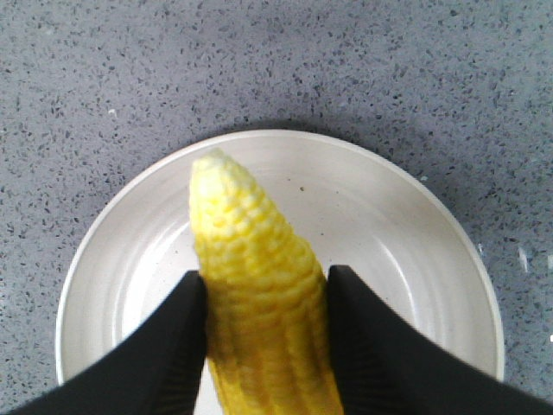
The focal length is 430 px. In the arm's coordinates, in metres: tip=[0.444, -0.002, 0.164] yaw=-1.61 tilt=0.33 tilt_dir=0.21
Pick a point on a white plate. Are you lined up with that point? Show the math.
White plate: pixel (365, 215)
Where the gripper would land: (268, 297)
Offset right in the picture ≈ 0.040 m
Offset up in the picture ≈ 0.014 m
Picture right, in the arm's axes = (cos(yaw), sin(yaw)) = (cos(-1.61), sin(-1.61)) = (-0.039, -0.999)
Picture up, in the arm's axes = (-sin(yaw), cos(yaw)) = (0.999, -0.039)
Move = offset right × picture right + offset up × picture up = 0.040 × (-0.039, -0.999) + 0.014 × (0.999, -0.039) = (0.012, -0.041) m
New position = tip + move = (0.444, -0.002) + (0.012, -0.041) = (0.456, -0.043) m
Length of the move = √(0.012² + (-0.041)²) = 0.043 m
Lined up (within 0.02 m)? 0.043 ≥ 0.02, so no
